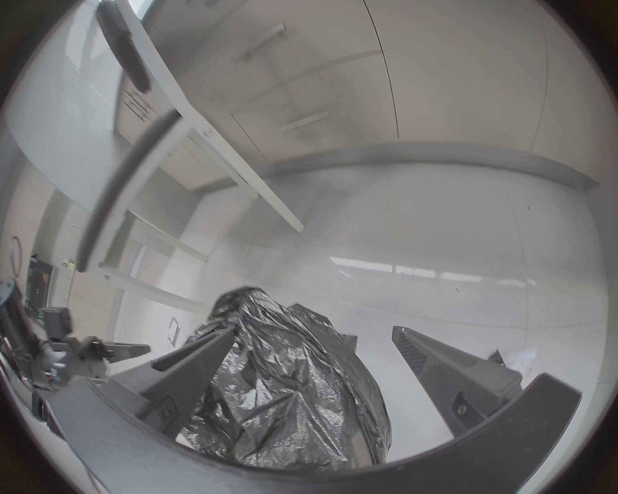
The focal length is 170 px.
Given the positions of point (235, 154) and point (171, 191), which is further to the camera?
point (171, 191)

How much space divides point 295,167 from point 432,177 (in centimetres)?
50.3

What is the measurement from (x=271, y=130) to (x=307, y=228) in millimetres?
328

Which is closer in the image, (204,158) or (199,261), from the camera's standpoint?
(204,158)

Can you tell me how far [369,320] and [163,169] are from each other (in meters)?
1.33

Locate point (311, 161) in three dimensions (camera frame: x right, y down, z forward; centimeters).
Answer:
(1.0, -32.4, 59.7)

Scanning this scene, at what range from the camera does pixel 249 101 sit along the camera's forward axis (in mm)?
360

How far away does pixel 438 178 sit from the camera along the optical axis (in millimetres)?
385

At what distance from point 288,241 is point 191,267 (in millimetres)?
590

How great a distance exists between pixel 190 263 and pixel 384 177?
0.95m

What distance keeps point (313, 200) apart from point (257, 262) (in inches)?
10.98

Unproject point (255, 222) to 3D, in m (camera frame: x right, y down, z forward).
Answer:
(-0.212, -0.096, 0.642)

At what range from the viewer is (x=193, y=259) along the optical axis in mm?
759

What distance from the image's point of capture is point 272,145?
1.645 feet

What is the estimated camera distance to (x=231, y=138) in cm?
50.2

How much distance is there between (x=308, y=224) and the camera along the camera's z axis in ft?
1.69

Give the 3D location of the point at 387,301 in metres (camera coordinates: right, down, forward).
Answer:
(0.166, 0.116, 0.325)

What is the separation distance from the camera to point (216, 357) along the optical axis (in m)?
0.07

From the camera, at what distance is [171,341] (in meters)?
0.57

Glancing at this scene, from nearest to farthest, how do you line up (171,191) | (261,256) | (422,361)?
(422,361), (261,256), (171,191)

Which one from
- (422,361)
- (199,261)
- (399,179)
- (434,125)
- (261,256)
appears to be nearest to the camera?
(422,361)

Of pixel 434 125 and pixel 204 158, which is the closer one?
pixel 434 125

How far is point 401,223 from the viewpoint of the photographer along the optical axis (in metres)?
0.39
